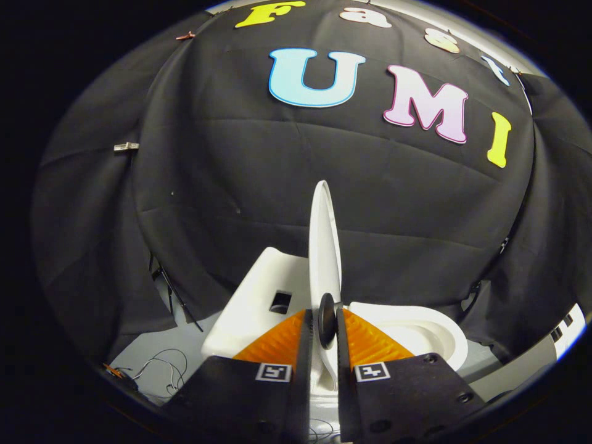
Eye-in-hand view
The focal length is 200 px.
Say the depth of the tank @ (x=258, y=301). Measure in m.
Around 0.325 metres
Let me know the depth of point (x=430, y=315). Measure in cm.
Around 47.0 centimetres
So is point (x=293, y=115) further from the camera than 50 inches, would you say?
No
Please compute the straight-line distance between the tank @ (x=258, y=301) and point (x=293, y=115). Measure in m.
Around 0.604 metres
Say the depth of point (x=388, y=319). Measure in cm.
Around 48.1 centimetres
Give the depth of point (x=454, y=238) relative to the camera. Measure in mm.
Around 686 millimetres
